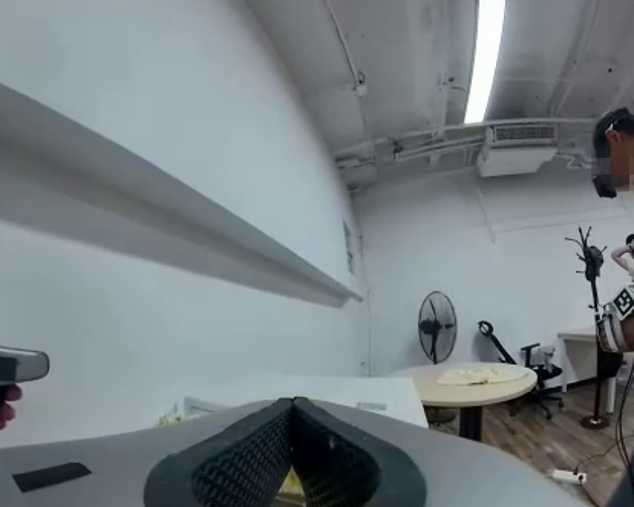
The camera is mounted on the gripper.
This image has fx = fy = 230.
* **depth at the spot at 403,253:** 3.04 m
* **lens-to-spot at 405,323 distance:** 2.76 m
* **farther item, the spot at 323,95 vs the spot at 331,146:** the spot at 331,146
